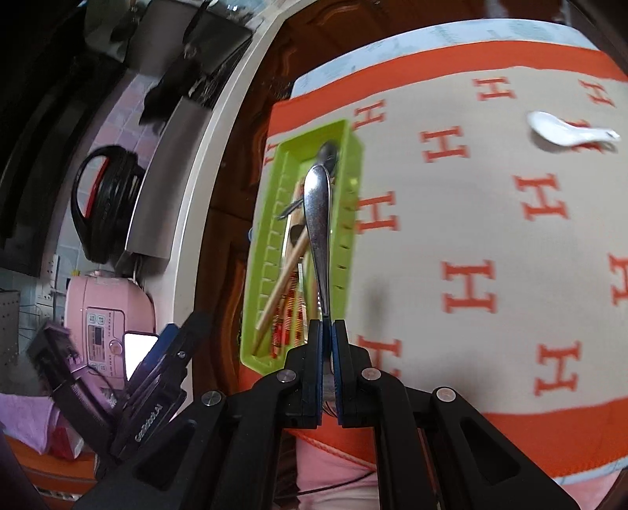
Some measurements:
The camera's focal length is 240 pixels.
[request] For the log: distance between the point at [351, 319] and the point at [186, 306] in m? Leave out the unit.
[reply] 0.272
[request] Okay, the point at [176, 132] versus the point at [351, 319]: which one's closer to the camera?
[reply] point at [351, 319]
[request] Does the point at [250, 170] appear closer to the camera than the point at [161, 346] in this picture?
[reply] No.
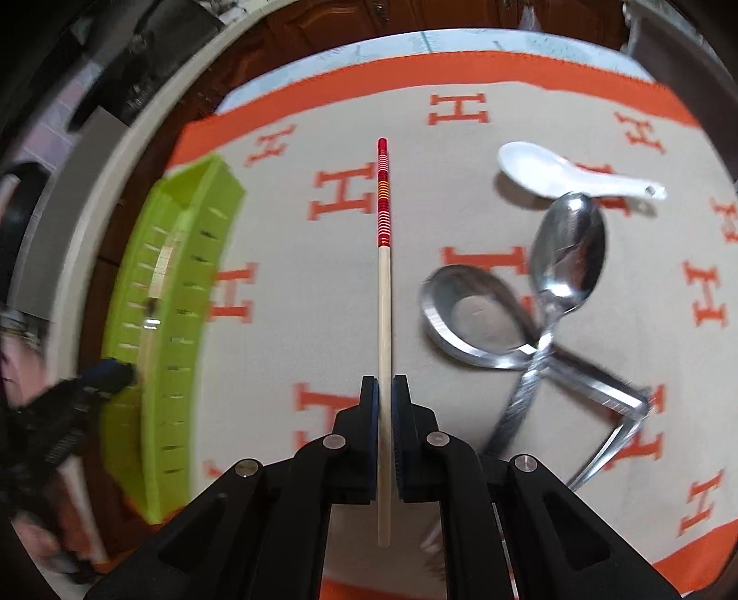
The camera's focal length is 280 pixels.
[request] For the log: distance between the point at [292, 290] and the point at [444, 369] in m? Leave out the unit.
[reply] 0.104
[request] Okay, the point at [499, 430] versus the point at [292, 290]: which one's closer to the camera?
[reply] point at [499, 430]
[request] Does the point at [151, 384] appear closer to the camera than the point at [393, 135] in this picture?
[reply] Yes.
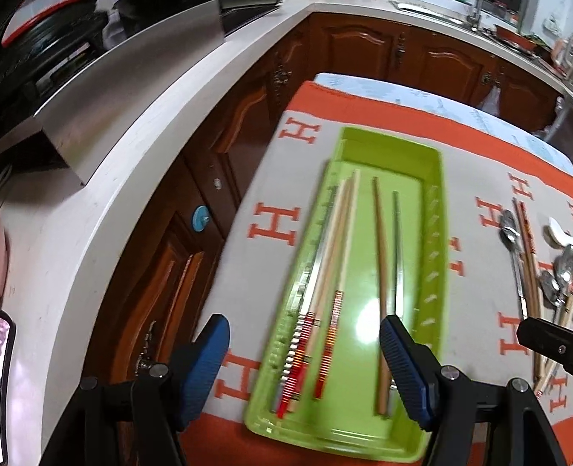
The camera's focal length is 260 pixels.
[request] For the log: distance between the point at [244, 271] and the point at [146, 314] in m? Leave out the unit.
[reply] 0.142
[request] Okay, the point at [244, 271] versus the point at [395, 98]: which one's closer to the camera?
[reply] point at [244, 271]
